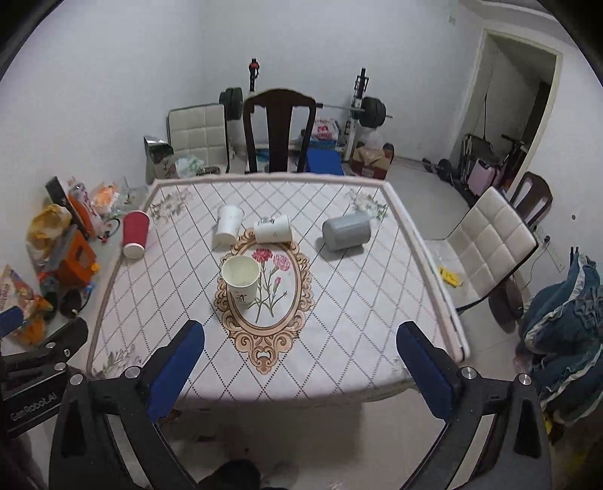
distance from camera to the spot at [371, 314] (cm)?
approx. 50.3 centimetres
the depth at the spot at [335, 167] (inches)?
approx. 75.0 inches
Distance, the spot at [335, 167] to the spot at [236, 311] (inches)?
approx. 68.5 inches
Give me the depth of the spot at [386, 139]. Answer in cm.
approx. 245.9 centimetres
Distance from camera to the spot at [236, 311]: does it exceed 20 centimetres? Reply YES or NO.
YES
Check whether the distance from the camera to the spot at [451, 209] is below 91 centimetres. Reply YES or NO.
NO
